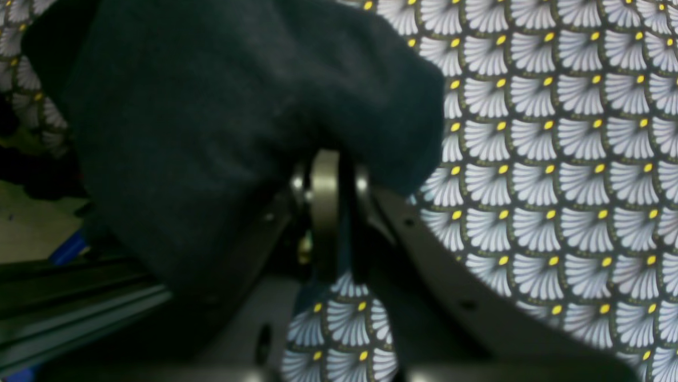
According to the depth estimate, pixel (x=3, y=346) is 19.2 centimetres from the camera.
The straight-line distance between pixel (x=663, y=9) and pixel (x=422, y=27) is 15.0 centimetres.
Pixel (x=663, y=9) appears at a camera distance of 19.1 centimetres.
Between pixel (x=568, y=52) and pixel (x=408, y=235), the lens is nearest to pixel (x=408, y=235).
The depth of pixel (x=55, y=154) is 20.8 centimetres.
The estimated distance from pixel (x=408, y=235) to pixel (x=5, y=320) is 27.4 centimetres.
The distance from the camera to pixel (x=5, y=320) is 19.9 centimetres.
